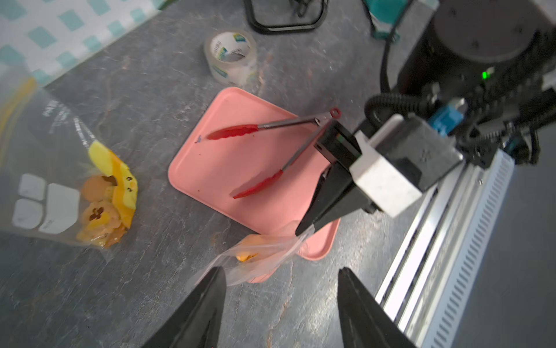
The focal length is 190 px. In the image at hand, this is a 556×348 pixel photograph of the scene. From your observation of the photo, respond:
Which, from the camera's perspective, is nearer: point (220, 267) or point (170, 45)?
point (220, 267)

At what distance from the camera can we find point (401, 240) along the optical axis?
344mm

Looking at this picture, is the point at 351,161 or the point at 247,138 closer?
the point at 351,161

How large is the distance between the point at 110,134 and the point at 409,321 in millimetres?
595

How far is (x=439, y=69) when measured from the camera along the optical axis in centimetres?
14.1

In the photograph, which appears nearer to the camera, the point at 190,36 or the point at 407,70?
the point at 407,70

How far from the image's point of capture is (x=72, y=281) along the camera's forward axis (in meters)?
0.289

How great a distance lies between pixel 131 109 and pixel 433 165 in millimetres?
479

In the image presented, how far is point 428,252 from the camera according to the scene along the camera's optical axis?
34.2cm

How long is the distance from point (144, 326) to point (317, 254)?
274 millimetres

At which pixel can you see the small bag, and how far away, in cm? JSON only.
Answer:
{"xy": [258, 256], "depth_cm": 19.7}

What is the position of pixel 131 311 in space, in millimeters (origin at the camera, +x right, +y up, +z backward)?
(-218, -195, -283)

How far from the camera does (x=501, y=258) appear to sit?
34.5 centimetres

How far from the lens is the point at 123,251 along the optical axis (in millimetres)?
306

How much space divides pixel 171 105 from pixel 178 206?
0.195 m

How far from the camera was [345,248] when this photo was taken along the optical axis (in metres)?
0.332

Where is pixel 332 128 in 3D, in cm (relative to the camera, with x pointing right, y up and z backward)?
(4.9, 3.5, -18.2)

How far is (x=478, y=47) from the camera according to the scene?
12.5 centimetres
